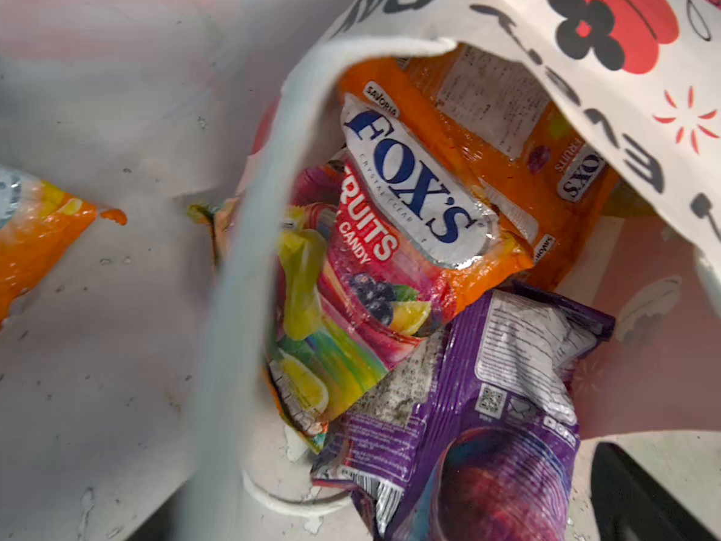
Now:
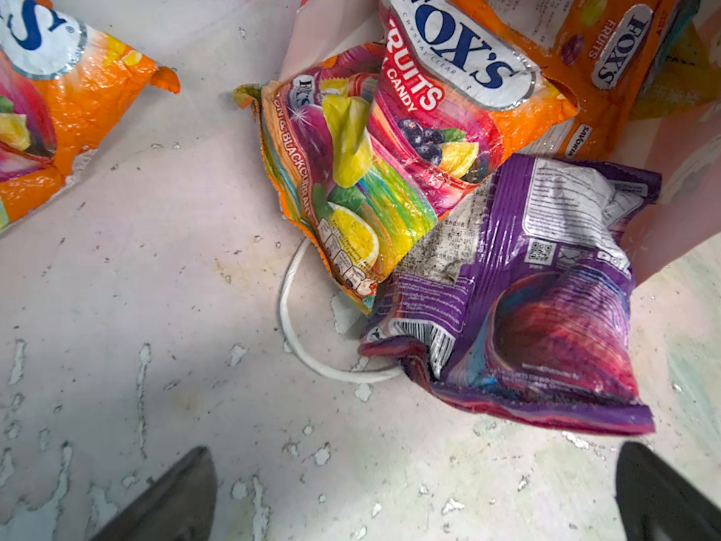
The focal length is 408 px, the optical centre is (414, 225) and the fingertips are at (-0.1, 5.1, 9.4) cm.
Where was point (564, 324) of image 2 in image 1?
[504, 506]
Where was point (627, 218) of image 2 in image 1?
[580, 357]
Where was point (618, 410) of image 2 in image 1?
out of view
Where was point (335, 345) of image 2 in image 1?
[286, 474]
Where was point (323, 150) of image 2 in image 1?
[275, 288]
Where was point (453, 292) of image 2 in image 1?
[403, 437]
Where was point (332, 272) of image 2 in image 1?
[284, 411]
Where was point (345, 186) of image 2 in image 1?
[295, 339]
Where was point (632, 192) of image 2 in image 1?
[586, 329]
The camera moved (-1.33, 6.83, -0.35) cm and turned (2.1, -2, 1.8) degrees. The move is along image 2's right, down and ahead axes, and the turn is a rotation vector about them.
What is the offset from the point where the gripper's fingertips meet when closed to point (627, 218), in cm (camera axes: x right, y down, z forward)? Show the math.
In image 1: (580, 357)
Lens distortion: small
Corrected for the turn = (580, 357) rotated by (-2.1, 2, -1.8) degrees = (604, 370)
Disparity in y = 370 - 218 = 152 px
Pixels from centre = 370 - 225 = 145 px
Depth = (focal length × move down - pixels from centre × move ahead) / disparity = (408 × 6.83 - 145 × (-0.35)) / 152 = (2786.64 - (-50.75)) / 152 = 2837.39 / 152 = 18.7 cm
Right of the camera = (x - centre x) × depth / focal length = (627 - 414) × 18.7 / 408 = 9.8 cm
Down from the camera = (y - centre y) × depth / focal length = (218 - 225) × 18.7 / 408 = -0.3 cm
Offset = (right, down, depth) - fingertips = (9.8, -0.3, 18.7) - (-0.1, 5.1, 9.4) = (9.9, -5.4, 9.3) cm
Between the fingers? no
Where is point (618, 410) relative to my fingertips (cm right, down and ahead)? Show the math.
In image 1: out of view, so can't triangulate
Depth ≈ 14.0 cm
Right of the camera ≈ 7.0 cm
Down from the camera ≈ 5.9 cm
Offset = (right, down, depth) - fingertips = (7.0, 5.9, 14.0) - (-0.1, 5.1, 9.4) = (7.1, 0.8, 4.6) cm
Between the fingers? no
